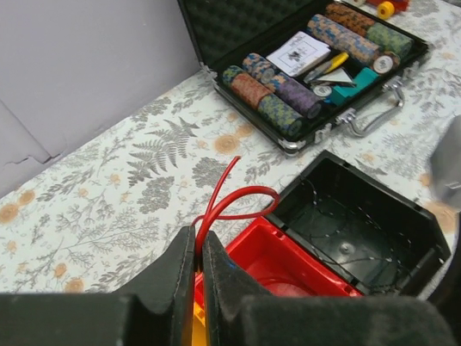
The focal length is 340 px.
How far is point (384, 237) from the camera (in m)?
0.42
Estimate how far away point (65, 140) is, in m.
0.60
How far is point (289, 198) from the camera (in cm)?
40.5
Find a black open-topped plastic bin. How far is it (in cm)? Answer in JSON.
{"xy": [370, 235], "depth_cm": 43.0}
